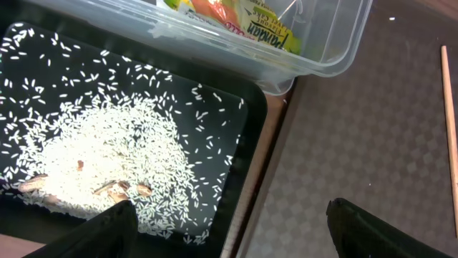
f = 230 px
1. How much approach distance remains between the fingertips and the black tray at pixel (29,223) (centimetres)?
8 centimetres
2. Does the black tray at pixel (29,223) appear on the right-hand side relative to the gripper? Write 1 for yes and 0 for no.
0
